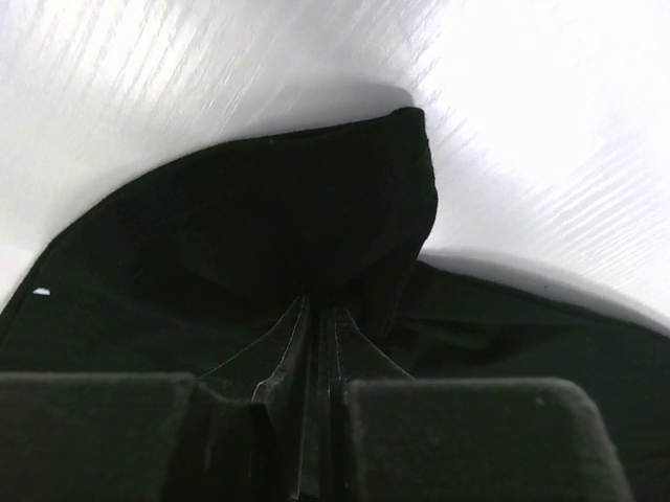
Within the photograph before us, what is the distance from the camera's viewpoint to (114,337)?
161mm

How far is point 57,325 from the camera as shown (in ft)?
0.507

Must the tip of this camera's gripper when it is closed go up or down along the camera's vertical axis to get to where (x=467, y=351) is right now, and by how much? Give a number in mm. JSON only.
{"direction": "down", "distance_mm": 23}

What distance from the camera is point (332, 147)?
11.2 centimetres

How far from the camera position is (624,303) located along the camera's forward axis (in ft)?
0.546

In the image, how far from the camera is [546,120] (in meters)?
0.111

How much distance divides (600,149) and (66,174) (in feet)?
0.500

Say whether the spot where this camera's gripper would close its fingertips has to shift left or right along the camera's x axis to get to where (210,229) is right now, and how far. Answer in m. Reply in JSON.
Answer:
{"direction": "left", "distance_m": 0.033}

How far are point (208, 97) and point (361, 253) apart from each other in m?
0.065

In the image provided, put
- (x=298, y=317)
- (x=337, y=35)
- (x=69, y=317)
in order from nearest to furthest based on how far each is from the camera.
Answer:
(x=337, y=35) → (x=298, y=317) → (x=69, y=317)

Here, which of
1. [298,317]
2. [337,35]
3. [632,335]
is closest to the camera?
[337,35]

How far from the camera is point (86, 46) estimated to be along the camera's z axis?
92mm

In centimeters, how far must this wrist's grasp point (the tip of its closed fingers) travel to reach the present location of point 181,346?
6.2

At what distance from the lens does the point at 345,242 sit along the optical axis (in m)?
0.131

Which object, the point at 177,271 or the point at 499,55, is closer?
the point at 499,55

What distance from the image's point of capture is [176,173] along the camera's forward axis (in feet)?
0.375

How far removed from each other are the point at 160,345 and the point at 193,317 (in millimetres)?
26

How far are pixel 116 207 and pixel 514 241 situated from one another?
0.127 m

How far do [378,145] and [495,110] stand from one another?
0.032 metres

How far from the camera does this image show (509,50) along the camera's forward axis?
9.9 centimetres

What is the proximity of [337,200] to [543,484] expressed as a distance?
0.328 ft

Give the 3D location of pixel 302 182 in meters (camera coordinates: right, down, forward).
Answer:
(-0.010, -0.021, 0.119)

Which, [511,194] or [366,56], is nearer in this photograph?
[366,56]

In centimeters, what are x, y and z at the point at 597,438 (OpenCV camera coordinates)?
(2.0, 1.4, 3.1)

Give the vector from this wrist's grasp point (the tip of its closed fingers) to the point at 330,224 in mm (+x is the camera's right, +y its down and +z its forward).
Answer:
(4, -29, -22)

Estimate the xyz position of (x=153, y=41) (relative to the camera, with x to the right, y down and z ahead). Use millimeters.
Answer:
(-42, -49, 92)

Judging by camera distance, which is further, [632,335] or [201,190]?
[632,335]
